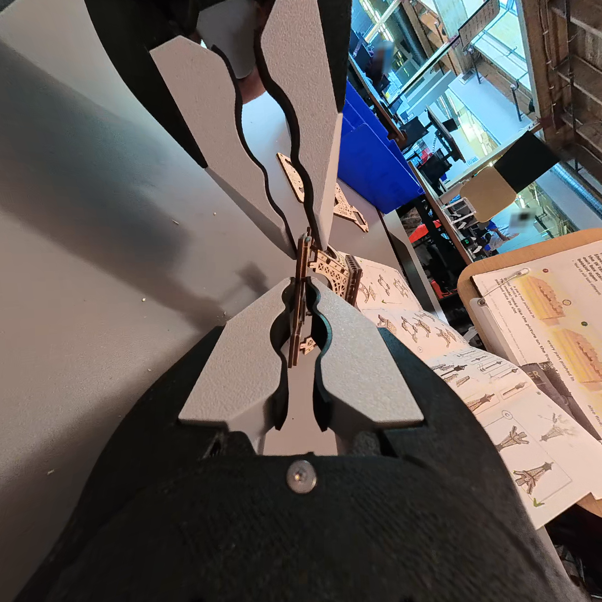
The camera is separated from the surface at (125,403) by 12 centimeters.
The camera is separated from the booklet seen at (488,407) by 28 centimeters.
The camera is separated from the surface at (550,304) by 36 centimeters.
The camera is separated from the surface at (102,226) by 15 centimeters.
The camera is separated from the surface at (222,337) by 9 centimeters.
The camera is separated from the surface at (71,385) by 11 centimeters.
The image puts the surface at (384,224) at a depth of 63 centimeters.
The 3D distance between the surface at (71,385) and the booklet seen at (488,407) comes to 37 centimeters.
